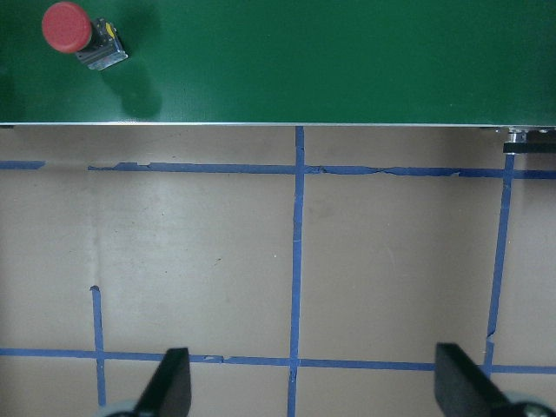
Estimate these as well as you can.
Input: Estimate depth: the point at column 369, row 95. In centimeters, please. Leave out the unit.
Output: 38.0
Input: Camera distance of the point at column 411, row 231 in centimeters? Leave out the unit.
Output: 47.4
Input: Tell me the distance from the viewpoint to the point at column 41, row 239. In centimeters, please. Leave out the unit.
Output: 49.1
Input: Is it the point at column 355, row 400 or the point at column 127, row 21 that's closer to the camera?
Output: point at column 127, row 21
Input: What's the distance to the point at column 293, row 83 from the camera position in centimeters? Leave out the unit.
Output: 38.2
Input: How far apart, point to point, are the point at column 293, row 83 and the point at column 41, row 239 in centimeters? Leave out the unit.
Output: 35.8
